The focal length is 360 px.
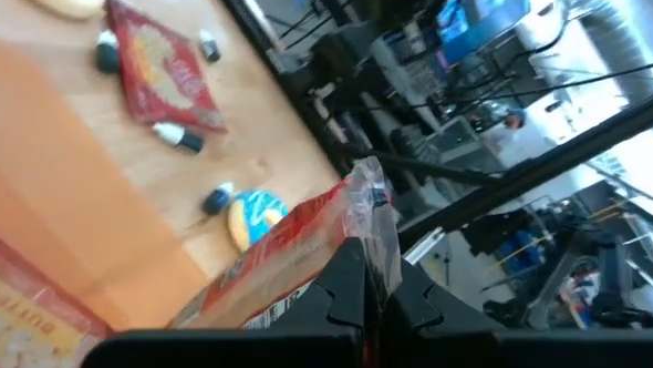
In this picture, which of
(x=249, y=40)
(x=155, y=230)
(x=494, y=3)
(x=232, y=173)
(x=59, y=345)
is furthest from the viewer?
(x=494, y=3)

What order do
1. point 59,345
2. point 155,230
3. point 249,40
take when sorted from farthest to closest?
1. point 249,40
2. point 155,230
3. point 59,345

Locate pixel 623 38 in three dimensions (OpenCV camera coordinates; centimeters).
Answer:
(282.8, -138.6, 339.5)

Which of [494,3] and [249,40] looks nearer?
[249,40]

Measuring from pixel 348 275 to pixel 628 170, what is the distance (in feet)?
15.81

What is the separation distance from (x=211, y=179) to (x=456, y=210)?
17.37 inches

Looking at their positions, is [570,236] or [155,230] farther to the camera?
[570,236]

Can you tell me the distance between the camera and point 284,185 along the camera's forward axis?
0.49 meters

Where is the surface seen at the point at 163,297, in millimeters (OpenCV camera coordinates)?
(-120, 84, 262)

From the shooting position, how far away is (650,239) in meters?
3.71

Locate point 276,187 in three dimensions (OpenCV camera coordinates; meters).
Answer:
(-0.066, 0.005, 0.472)

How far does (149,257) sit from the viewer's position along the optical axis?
270 mm

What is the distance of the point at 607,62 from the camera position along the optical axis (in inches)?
139.55

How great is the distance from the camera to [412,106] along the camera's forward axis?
115.2 centimetres

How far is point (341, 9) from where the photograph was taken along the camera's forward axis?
1.07m

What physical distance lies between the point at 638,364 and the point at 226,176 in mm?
389

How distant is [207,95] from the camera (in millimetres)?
412

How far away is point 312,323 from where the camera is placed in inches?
2.34

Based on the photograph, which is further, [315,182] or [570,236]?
[570,236]

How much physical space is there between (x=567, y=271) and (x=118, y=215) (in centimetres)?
73.2

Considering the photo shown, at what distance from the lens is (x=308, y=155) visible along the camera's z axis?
0.61m

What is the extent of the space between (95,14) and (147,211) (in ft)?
0.71

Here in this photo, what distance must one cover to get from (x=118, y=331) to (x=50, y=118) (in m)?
0.16
